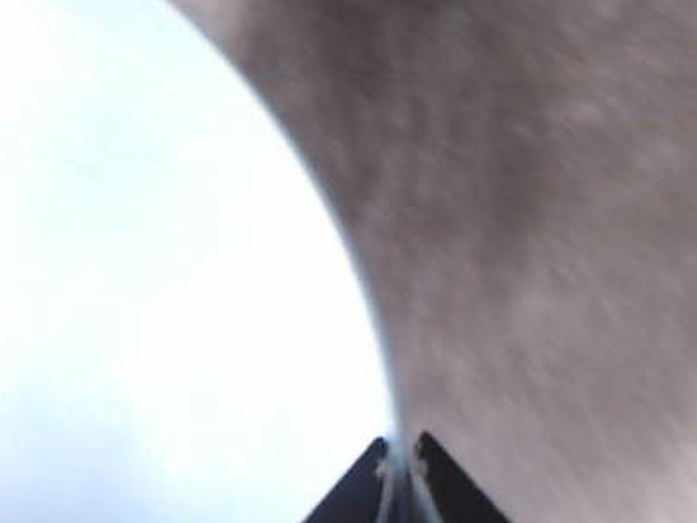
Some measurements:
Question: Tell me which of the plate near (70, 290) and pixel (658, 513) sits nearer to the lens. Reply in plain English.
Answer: Comparing how far the plate near (70, 290) and pixel (658, 513) are from the camera, the nearer is the plate near (70, 290).

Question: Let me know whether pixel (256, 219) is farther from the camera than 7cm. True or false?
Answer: True

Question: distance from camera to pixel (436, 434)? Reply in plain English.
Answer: The distance between the camera and pixel (436, 434) comes out to 24.3cm.

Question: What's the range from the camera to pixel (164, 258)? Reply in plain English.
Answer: Pixel (164, 258) lies at roughly 16.7cm from the camera.

